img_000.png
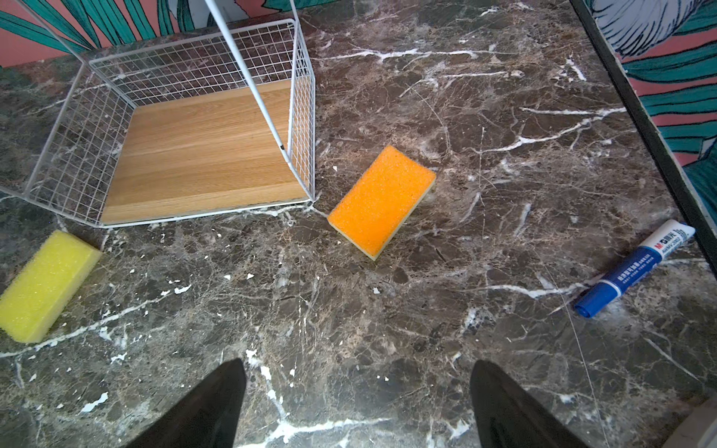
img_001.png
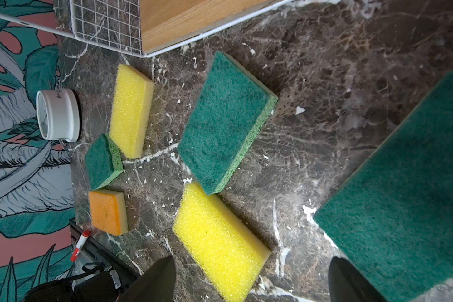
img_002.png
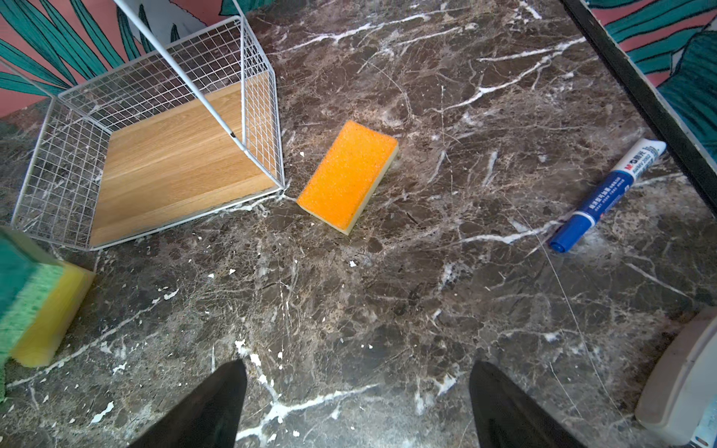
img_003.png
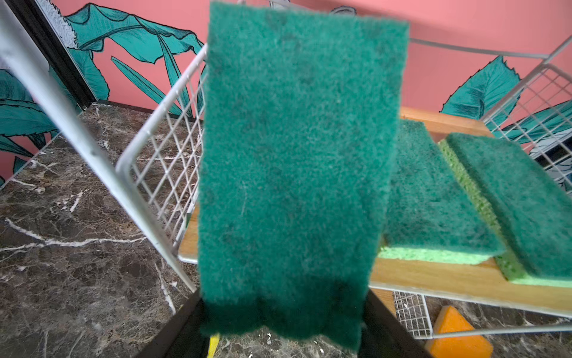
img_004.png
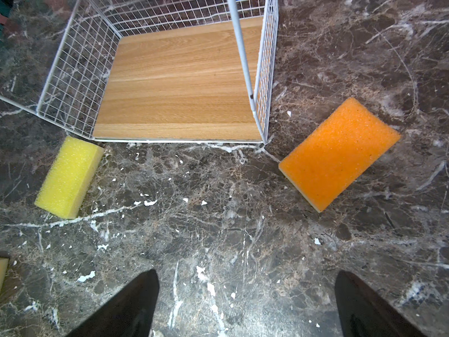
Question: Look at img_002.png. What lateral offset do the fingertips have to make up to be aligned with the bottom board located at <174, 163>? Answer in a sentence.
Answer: Centering the tool tip on the bottom board located at <174, 163> calls for a sideways translation of 257 mm to the left.

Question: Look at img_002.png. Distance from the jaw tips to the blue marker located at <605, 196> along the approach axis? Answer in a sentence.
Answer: In the gripper's forward direction, the gap from the tips to the blue marker located at <605, 196> measures 147 mm.

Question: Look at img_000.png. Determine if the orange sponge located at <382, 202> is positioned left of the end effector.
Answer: no

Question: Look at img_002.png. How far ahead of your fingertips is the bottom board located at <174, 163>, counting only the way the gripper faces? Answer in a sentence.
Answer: Only counting the approach direction, the bottom board located at <174, 163> is forward of the fingertip plane by 308 mm.

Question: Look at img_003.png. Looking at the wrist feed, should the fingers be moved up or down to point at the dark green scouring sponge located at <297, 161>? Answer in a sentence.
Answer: Aiming the end effector at the dark green scouring sponge located at <297, 161> requires, in the camera image, a move up.

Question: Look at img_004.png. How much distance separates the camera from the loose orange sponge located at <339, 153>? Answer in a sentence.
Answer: Along the camera's viewing axis, the loose orange sponge located at <339, 153> is 215 mm out.

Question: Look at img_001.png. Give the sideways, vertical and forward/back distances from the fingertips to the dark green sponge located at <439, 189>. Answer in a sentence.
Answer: Seen from the gripper's frame, the fingertips reach the dark green sponge located at <439, 189> by moving 104 mm to the right, 19 mm up and 29 mm forward.

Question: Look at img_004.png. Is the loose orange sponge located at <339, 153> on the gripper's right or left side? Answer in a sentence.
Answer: To reach the loose orange sponge located at <339, 153>, the hand has to go right.

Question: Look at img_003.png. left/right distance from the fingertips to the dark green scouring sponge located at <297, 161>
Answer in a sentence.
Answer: The horizontal offset in the image from the tool tip to the dark green scouring sponge located at <297, 161> is 6 mm to the right.

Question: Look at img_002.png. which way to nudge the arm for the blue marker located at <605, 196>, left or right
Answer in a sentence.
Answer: The side of the gripper that the blue marker located at <605, 196> is on is the right.

